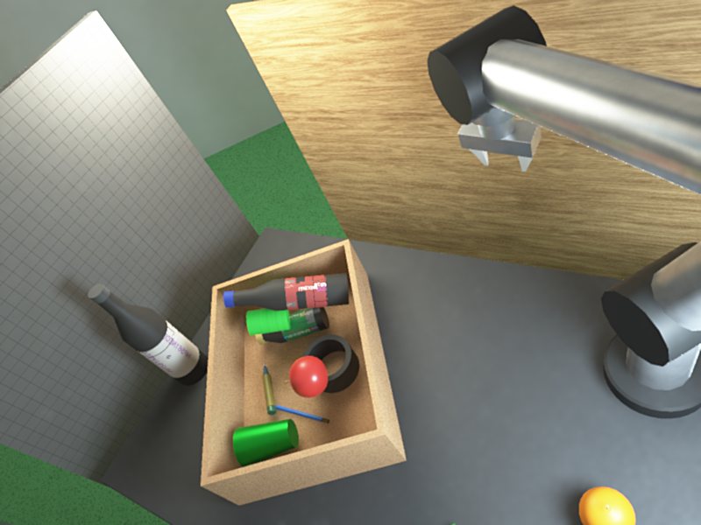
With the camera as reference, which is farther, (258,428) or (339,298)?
(339,298)

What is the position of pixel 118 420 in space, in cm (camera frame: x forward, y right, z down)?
(107.8, -49.5, 33.8)

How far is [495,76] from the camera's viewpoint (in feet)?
1.980

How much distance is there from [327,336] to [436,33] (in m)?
0.598

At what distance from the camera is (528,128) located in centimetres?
75.3

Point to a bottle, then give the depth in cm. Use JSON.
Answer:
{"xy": [293, 293], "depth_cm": 92.5}

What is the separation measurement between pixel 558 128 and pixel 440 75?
0.202 m

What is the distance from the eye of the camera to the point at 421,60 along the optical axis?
0.990 m

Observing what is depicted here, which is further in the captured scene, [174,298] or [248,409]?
[174,298]

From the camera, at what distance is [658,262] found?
2.044ft

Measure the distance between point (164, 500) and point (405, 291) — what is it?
0.592 m

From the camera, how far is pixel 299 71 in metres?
1.150

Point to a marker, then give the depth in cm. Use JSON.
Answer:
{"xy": [268, 392], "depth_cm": 95.1}

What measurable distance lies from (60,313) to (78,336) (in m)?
0.062

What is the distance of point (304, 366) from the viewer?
844 mm

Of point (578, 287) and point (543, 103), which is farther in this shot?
point (578, 287)

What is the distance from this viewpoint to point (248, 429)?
2.857 feet

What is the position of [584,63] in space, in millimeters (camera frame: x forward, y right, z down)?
(515, 238, -204)

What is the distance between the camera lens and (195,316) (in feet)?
4.003

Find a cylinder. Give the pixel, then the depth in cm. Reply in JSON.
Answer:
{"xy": [267, 321], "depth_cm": 95.6}
